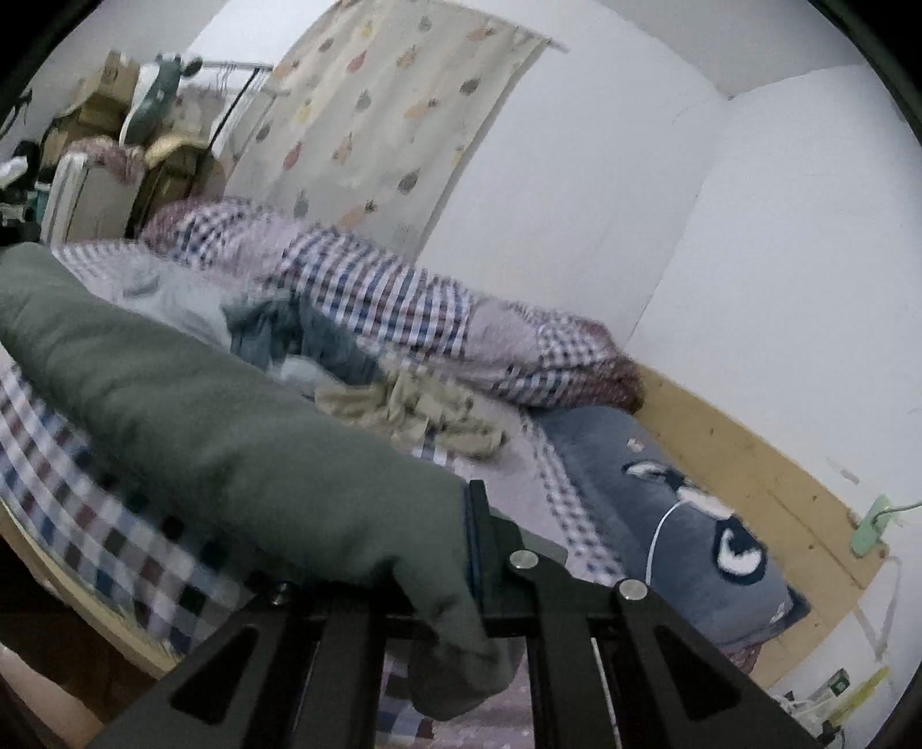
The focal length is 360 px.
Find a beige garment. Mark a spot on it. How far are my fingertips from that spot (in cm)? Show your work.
Where the fingertips would meet: at (458, 497), depth ≈ 12.9 cm
Beige garment: at (404, 407), depth ≈ 71.5 cm
Forward = object depth - fingertip depth = 71.5 - 12.9 = 58.6 cm
Right of the fingertips ≈ -10.3 cm
Down from the fingertips ≈ -2.3 cm
Total distance = sqrt(forward^2 + right^2 + down^2) = sqrt(58.6^2 + (-10.3)^2 + (-2.3)^2) = 59.5 cm
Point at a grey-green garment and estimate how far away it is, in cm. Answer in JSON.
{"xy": [219, 441], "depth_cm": 6.5}
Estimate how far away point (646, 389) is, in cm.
122.0
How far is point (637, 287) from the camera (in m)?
1.492
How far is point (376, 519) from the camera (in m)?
0.071
